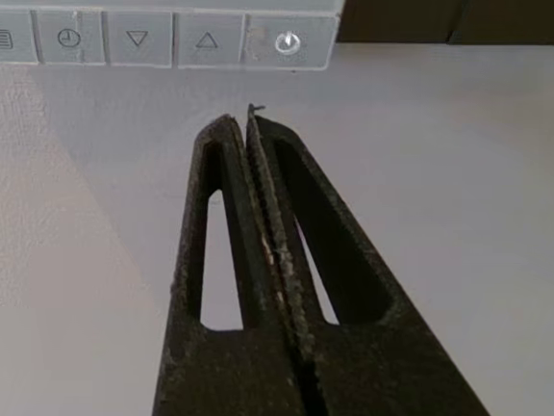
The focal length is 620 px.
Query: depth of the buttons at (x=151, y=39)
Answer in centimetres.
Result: 13.7
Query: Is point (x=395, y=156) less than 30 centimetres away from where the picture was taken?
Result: yes
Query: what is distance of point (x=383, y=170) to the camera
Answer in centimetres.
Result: 21.5
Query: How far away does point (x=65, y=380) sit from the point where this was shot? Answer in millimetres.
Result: 298
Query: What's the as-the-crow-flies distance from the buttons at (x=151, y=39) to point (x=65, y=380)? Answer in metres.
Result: 0.216
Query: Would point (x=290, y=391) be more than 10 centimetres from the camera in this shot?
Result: no
